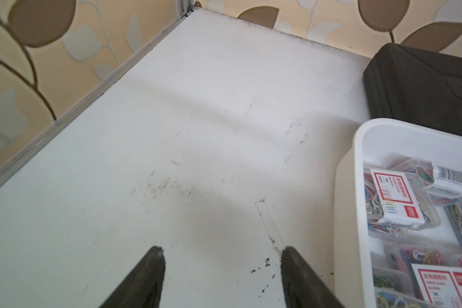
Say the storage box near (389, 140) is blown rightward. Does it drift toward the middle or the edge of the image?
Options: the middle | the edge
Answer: the edge
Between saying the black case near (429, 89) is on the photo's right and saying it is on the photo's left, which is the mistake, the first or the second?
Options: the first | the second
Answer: the second
